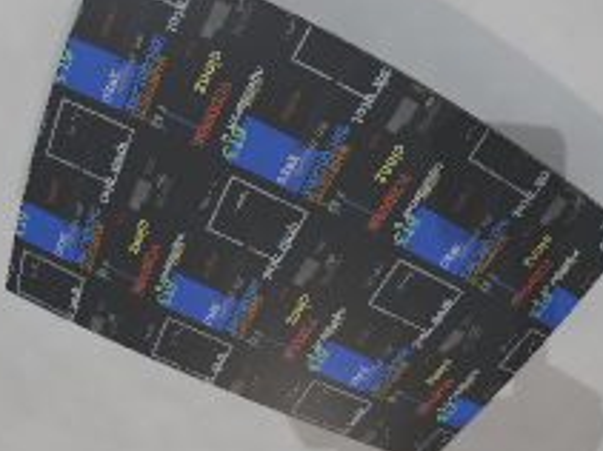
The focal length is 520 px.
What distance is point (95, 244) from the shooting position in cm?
18.0

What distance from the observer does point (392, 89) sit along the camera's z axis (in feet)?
0.500

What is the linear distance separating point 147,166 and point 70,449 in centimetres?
20.2

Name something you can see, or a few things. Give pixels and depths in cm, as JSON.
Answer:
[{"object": "book", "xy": [292, 212], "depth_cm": 17.1}]

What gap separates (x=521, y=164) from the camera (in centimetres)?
15.9

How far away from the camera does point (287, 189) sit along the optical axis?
168mm

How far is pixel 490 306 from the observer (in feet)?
0.600

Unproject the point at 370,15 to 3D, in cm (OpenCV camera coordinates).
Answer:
(2.2, -7.2, 16.6)

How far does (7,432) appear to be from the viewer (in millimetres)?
267

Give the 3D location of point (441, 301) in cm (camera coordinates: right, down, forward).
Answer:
(5.1, 2.7, 18.3)

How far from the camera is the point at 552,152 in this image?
7.14 inches

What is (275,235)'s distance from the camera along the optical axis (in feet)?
0.575
